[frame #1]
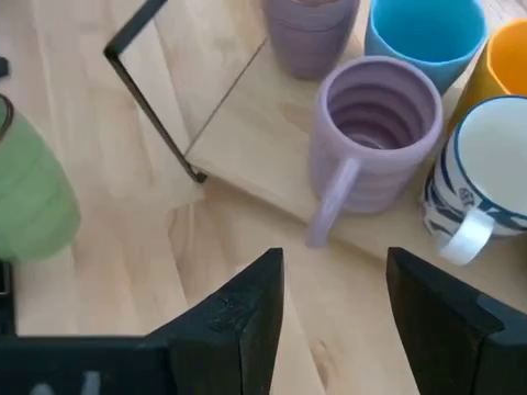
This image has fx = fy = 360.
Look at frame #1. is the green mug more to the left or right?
left
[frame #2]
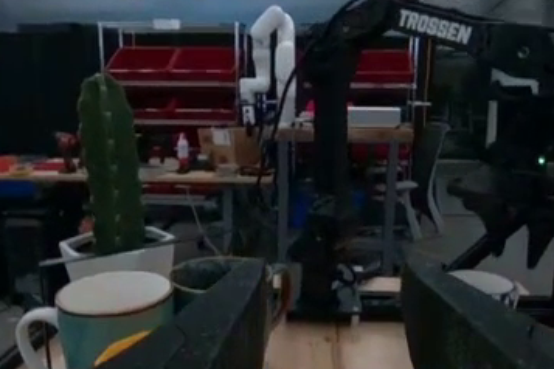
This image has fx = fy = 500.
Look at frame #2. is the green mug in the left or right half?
left
